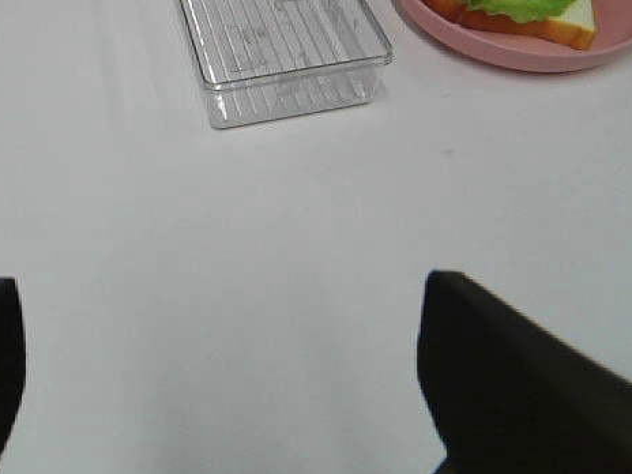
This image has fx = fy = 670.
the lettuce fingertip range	0.41 meters
